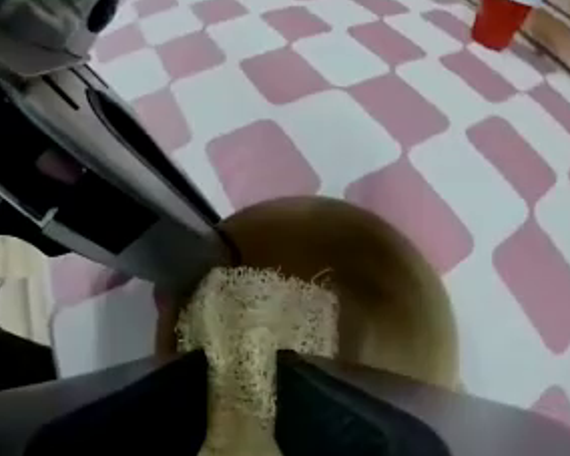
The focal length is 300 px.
Question: At what distance from the camera does pixel (318,23) appear?
(A) 32.8 centimeters
(B) 17.6 centimeters
Answer: (A)

Question: At what distance from the camera does pixel (512,87) appear?
(A) 28.6 centimeters
(B) 13.2 centimeters
Answer: (A)

Question: At what distance from the camera does pixel (117,362) appear?
(A) 15.6 centimeters
(B) 59.8 centimeters
(C) 30.6 centimeters
(D) 8.0 centimeters
Answer: (A)

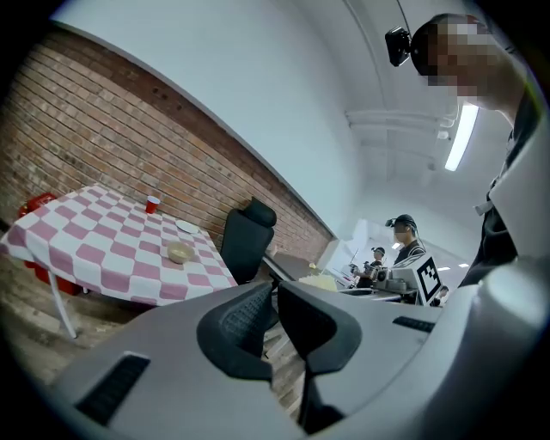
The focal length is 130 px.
Question: At what distance from the camera does pixel (208,272) appear?
(A) 92.5 centimeters
(B) 50.0 centimeters
Answer: (B)

Question: At what distance from the camera does pixel (320,254) appear?
(A) 554.8 centimeters
(B) 273.6 centimeters
Answer: (B)

Question: At what distance from the camera does pixel (330,254) appear?
(A) 511.5 centimeters
(B) 273.3 centimeters
(C) 1791.4 centimeters
(D) 957.2 centimeters
Answer: (B)

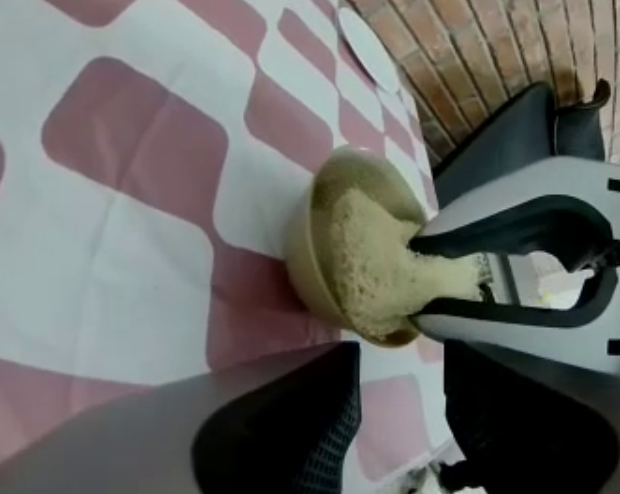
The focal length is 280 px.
Question: At what distance from the camera does pixel (442,188) appear?
(A) 55.1 centimeters
(B) 82.9 centimeters
(C) 124.7 centimeters
(D) 187.7 centimeters
Answer: (A)

Question: At what distance from the camera does pixel (270,276) appear?
(A) 16.5 centimeters
(B) 25.3 centimeters
Answer: (A)

Question: At what distance from the camera does pixel (482,167) appear?
(A) 51.5 centimeters
(B) 79.2 centimeters
Answer: (A)

